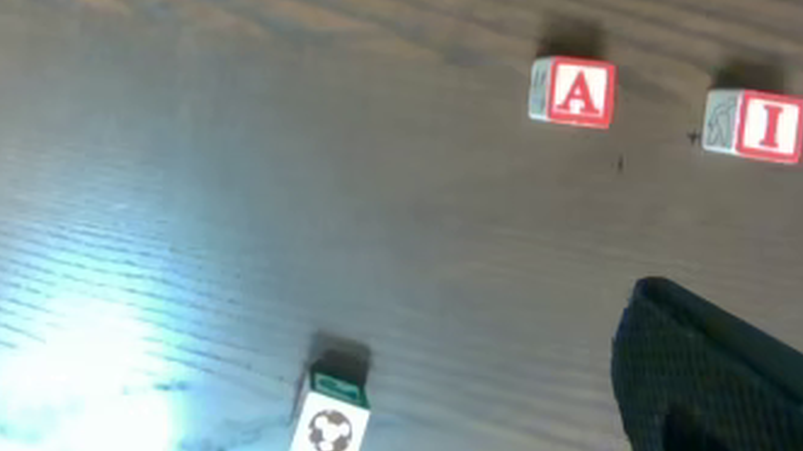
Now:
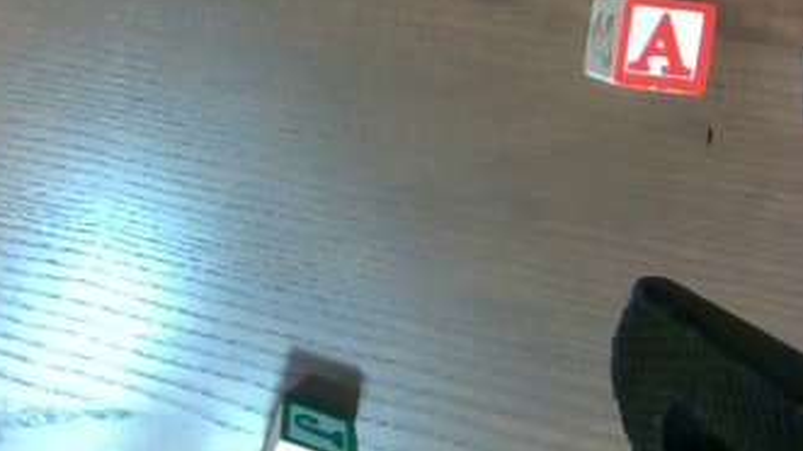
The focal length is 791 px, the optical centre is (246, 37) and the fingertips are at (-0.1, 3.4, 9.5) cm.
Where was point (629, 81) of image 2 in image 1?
[557, 118]
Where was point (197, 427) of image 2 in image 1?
[241, 396]
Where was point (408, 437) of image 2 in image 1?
[405, 400]
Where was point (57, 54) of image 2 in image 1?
[139, 103]
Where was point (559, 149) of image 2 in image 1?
[511, 172]
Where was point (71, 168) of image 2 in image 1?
[147, 189]
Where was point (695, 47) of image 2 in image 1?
[601, 93]
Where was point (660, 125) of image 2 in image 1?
[583, 152]
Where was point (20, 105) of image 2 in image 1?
[109, 141]
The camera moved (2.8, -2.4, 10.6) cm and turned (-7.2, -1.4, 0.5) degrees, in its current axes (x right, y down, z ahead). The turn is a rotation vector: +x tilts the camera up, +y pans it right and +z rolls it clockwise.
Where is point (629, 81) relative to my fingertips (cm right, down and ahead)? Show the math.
Match in image 1: (557, 118)
Lens distortion: small
Without the rotation = (557, 118) rotated by (7.2, 1.4, -0.5) degrees = (578, 16)
Shift in y = 16 - 81 = -65 px
Pixels from centre = 16 - 37 = -21 px
Depth = (focal length * move down - pixels from centre * move ahead) / shift = (791 * (-2.4) - (-21) * 10.6) / (-65) = (-1898.4 - (-222.6)) / (-65) = -1675.8 / (-65) = 25.8 cm
Right of the camera = (x - centre x) * depth / focal length = (629 - 246) * 25.8 / 791 = 12.5 cm
Down from the camera = (y - centre y) * depth / focal length = (81 - 37) * 25.8 / 791 = 1.4 cm
Offset = (right, down, depth) - fingertips = (12.5, 1.4, 25.8) - (-0.1, 3.4, 9.5) = (12.6, -2.0, 16.3) cm
Between the fingers? no
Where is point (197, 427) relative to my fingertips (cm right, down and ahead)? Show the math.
Match in image 1: (241, 396)
Lens distortion: small
Without the rotation = (241, 396) rotated by (7.2, 1.4, -0.5) degrees = (263, 282)
Shift in y = 282 - 427 = -145 px
Pixels from centre = 282 - 37 = 245 px
Depth = (focal length * move down - pixels from centre * move ahead) / shift = (791 * (-2.4) - 245 * 10.6) / (-145) = (-1898.4 - 2597) / (-145) = -4495.4 / (-145) = 31.0 cm
Right of the camera = (x - centre x) * depth / focal length = (197 - 246) * 31.0 / 791 = -1.9 cm
Down from the camera = (y - centre y) * depth / focal length = (427 - 37) * 31.0 / 791 = 15.3 cm
Offset = (right, down, depth) - fingertips = (-1.9, 15.3, 31.0) - (-0.1, 3.4, 9.5) = (-1.8, 11.9, 21.5) cm
Between the fingers? no
